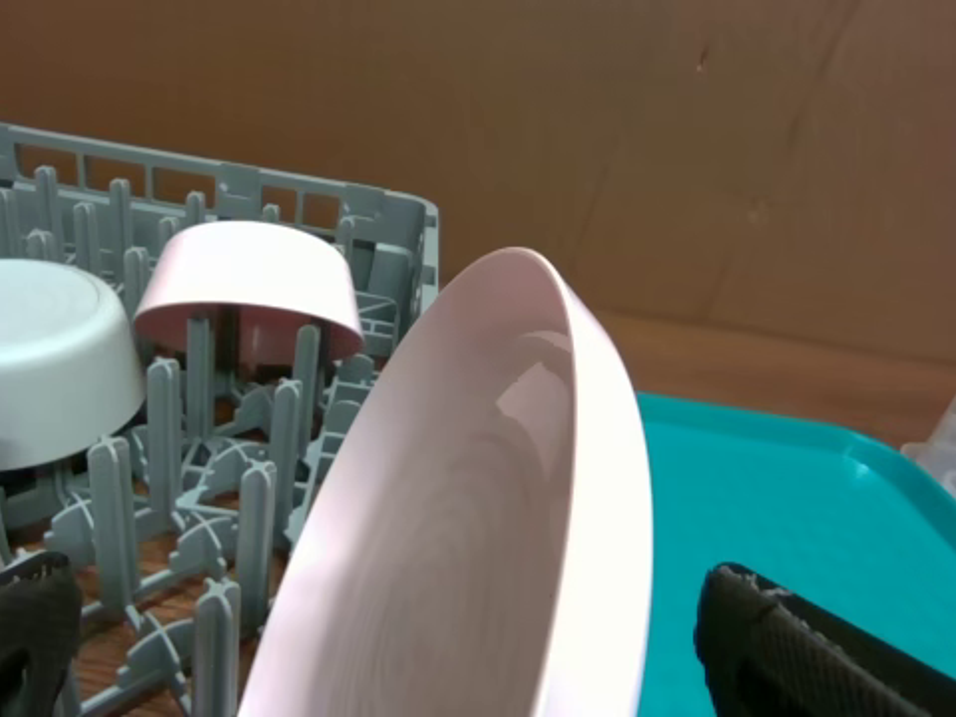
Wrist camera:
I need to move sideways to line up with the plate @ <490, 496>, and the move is 2.5 cm right.
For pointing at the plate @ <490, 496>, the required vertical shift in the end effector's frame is down.
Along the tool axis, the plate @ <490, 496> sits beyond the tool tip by 5.9 cm.
